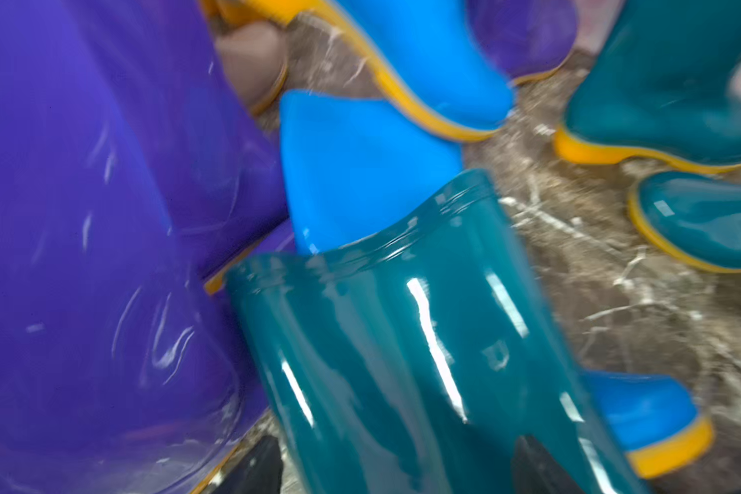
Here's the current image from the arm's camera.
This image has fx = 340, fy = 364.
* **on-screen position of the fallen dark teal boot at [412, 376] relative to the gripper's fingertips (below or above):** above
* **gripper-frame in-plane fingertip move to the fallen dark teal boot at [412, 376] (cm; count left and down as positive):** -0.9, 4.2
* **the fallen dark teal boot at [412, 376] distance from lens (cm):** 17.8
